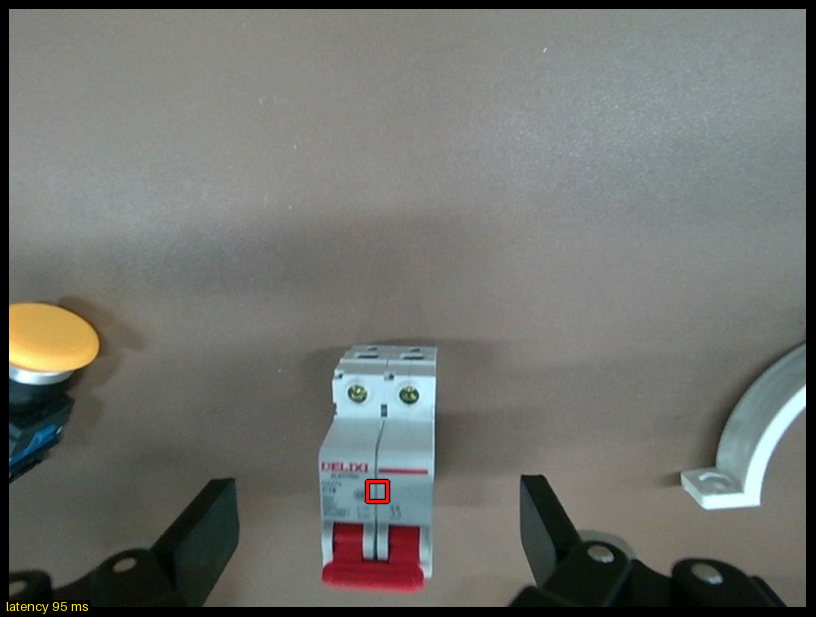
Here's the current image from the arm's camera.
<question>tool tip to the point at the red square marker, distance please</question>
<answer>0.6 inches</answer>
